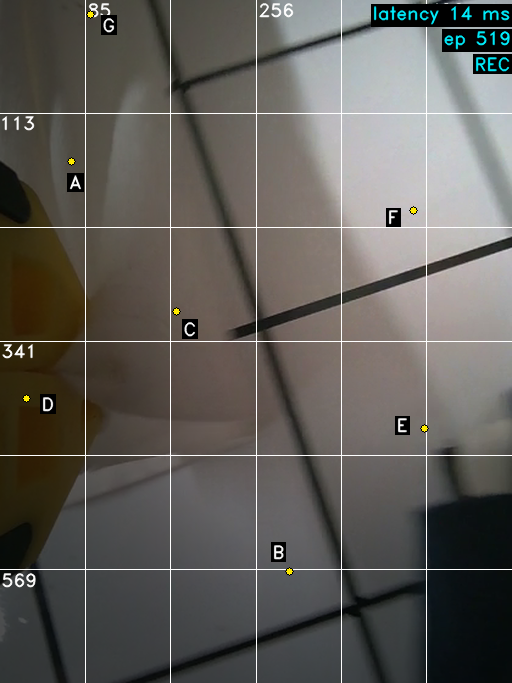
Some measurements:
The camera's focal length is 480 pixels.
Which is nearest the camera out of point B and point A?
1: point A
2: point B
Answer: 2
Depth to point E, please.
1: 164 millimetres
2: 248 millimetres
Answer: 1
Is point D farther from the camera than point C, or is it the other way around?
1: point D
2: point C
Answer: 2
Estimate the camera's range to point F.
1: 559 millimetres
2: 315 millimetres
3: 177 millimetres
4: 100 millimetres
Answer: 3
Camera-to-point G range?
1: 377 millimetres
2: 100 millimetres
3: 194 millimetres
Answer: 3
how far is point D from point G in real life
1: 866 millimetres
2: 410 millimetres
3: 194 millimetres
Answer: 3
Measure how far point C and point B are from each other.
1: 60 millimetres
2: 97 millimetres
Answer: 2
